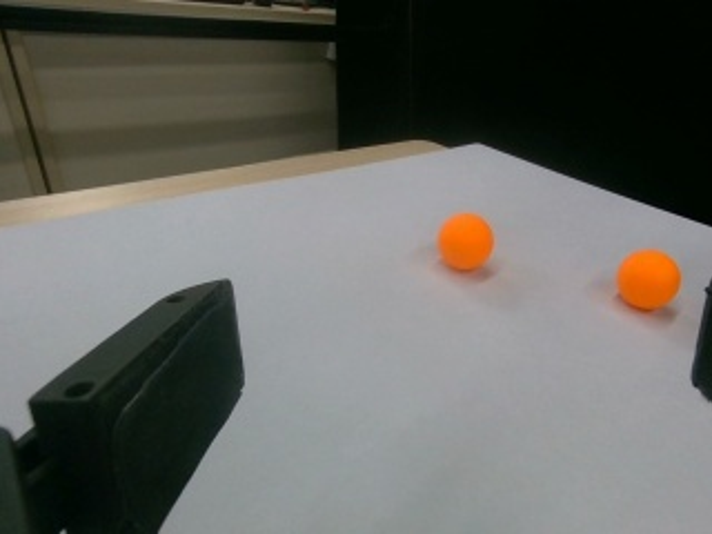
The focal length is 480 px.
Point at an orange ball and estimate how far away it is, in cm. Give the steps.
Location: (648, 272)
Edge pixels: (626, 258), (669, 301)
Apparent span = √((669 − 626)² + (301 − 258)²) = 61 px
Actual span ≈ 3.8 cm
Depth = focal length × actual span / apparent span = 480 × 3.8 / 61 = 29.9 cm
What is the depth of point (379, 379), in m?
0.25
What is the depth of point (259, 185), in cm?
44.2
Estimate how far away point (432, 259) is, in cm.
36.2
